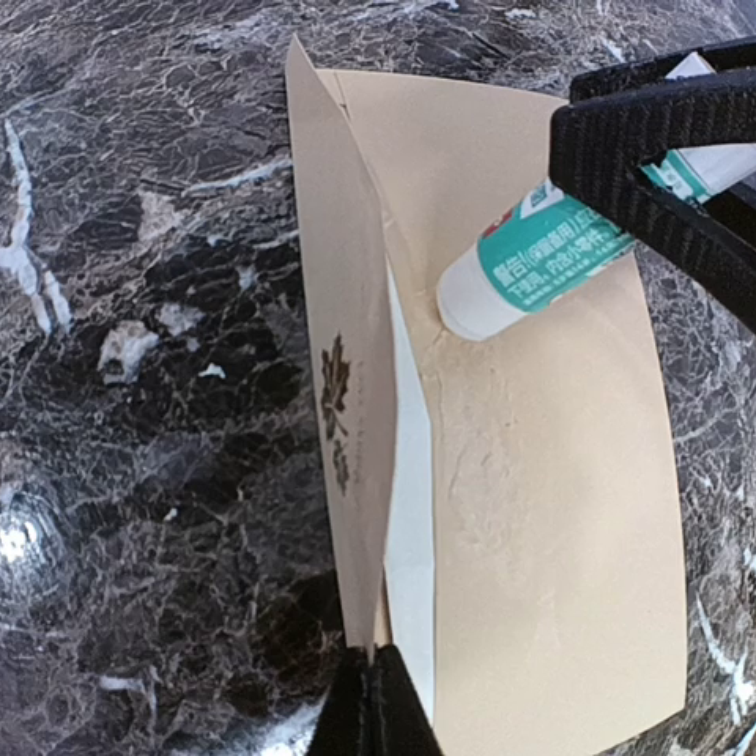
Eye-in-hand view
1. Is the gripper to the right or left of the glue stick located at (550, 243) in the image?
Left.
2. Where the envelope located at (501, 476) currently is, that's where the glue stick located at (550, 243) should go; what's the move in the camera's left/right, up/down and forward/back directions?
Left by 0.2 cm; down by 5.3 cm; forward by 3.3 cm.
